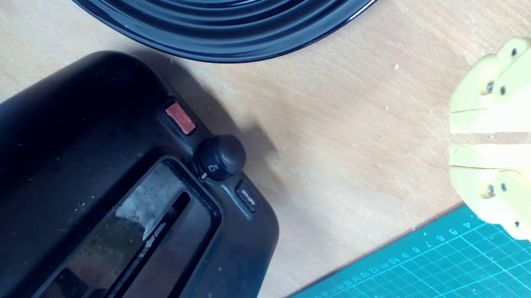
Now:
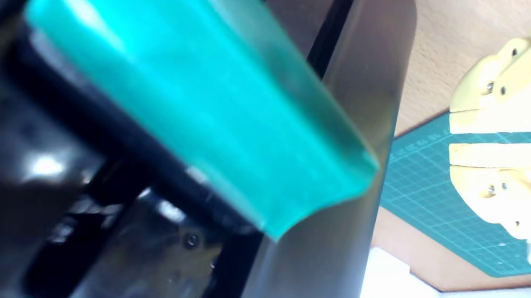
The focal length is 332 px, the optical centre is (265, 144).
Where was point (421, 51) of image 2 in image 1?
[299, 234]
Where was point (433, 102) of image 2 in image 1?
[317, 268]
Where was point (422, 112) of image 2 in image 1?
[312, 274]
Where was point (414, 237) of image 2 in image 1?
out of view
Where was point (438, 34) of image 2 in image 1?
[307, 226]
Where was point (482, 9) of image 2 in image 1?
[329, 216]
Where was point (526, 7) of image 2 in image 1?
[356, 218]
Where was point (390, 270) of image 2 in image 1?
out of view
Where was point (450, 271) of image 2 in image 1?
out of view
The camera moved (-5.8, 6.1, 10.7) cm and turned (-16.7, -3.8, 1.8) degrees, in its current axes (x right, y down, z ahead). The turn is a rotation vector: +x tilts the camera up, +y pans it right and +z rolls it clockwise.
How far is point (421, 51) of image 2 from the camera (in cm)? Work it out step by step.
Same point in image 1: (299, 234)
Lens distortion: small
Corrected for the turn = (299, 234) rotated by (16.7, 3.8, -1.8) degrees = (321, 134)
Parallax in x = 321 - 421 = -100 px
Pixels from centre = 321 - 265 = 56 px
Depth = (focal length * move right - pixels from centre * move ahead) / parallax = (332 * (-5.8) - 56 * 10.7) / (-100) = (-1925.6 - 599.2) / (-100) = -2524.8 / (-100) = 25.2 cm
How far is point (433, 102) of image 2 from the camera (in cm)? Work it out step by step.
Same point in image 1: (317, 268)
Lens distortion: small
Corrected for the turn = (317, 268) rotated by (16.7, 3.8, -1.8) degrees = (338, 165)
Parallax in x = 338 - 433 = -95 px
Pixels from centre = 338 - 265 = 73 px
Depth = (focal length * move right - pixels from centre * move ahead) / parallax = (332 * (-5.8) - 73 * 10.7) / (-95) = (-1925.6 - 781.1) / (-95) = -2706.7 / (-95) = 28.5 cm
